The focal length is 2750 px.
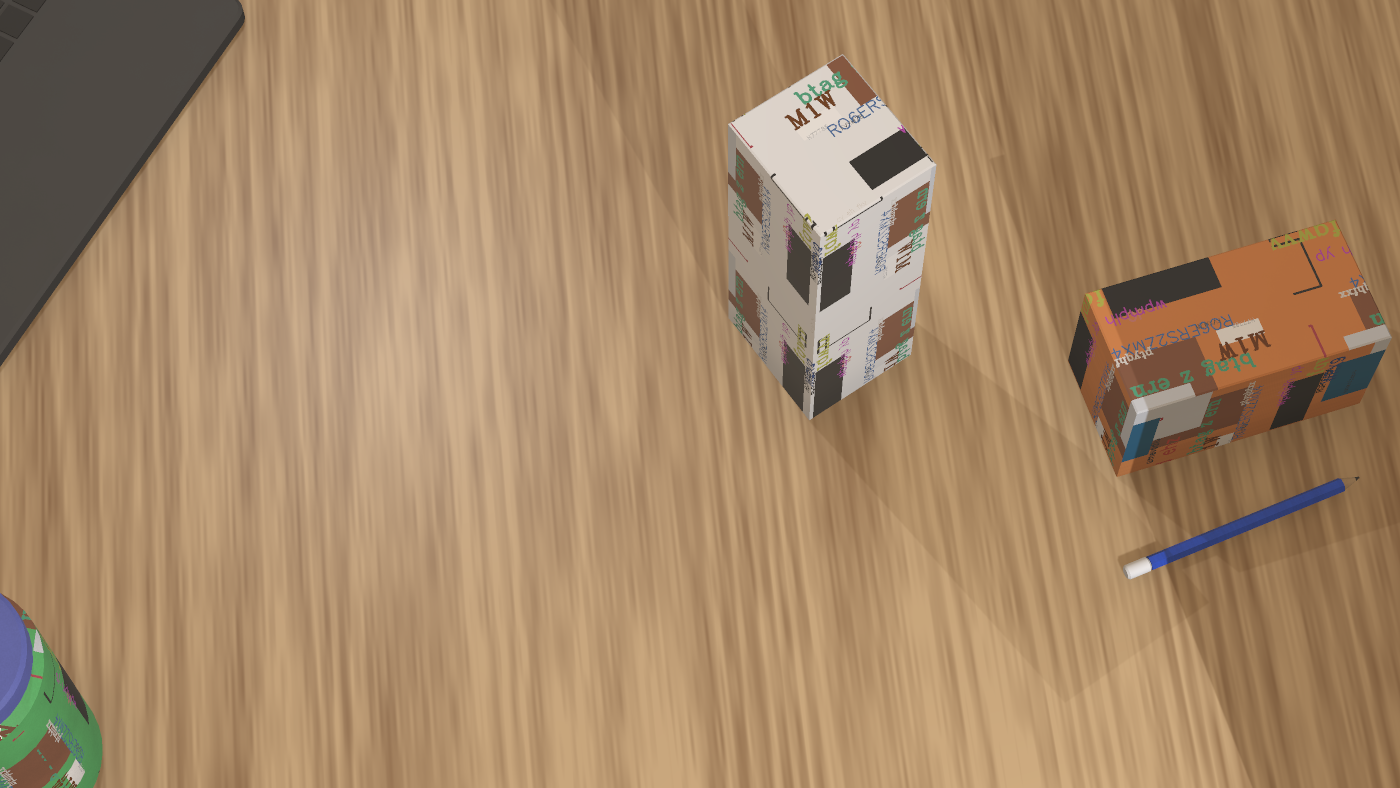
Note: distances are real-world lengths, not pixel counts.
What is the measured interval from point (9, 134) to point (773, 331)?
0.43 meters

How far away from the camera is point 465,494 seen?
138.3 cm

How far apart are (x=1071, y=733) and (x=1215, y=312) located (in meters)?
0.21

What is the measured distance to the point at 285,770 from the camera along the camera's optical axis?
1.32m

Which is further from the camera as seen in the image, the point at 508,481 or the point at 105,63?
the point at 105,63

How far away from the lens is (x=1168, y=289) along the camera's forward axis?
4.399 feet

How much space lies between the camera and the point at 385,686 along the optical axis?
4.398ft

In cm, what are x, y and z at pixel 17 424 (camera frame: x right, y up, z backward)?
(-34.8, -1.6, -140.2)

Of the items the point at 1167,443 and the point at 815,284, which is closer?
the point at 815,284

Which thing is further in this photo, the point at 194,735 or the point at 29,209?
the point at 29,209

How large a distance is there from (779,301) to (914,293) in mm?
69

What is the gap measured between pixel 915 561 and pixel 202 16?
49.0cm

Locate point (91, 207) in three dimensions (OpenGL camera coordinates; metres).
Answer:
(-0.319, 0.098, -1.441)

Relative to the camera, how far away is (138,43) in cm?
148.4

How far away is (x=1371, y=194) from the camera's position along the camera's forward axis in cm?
145.0

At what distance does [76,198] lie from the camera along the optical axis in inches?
56.84

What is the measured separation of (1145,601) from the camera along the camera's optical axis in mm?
1355
